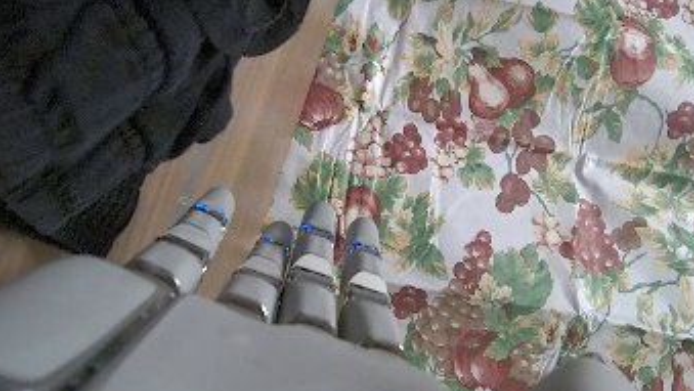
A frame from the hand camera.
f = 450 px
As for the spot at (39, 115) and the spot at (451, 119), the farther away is the spot at (451, 119).
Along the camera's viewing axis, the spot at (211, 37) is 4.8 in out.
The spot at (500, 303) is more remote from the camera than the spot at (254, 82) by 6.3 in.
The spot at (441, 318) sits 21.1 in from the camera.
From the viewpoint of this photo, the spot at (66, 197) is 5.4 in away.
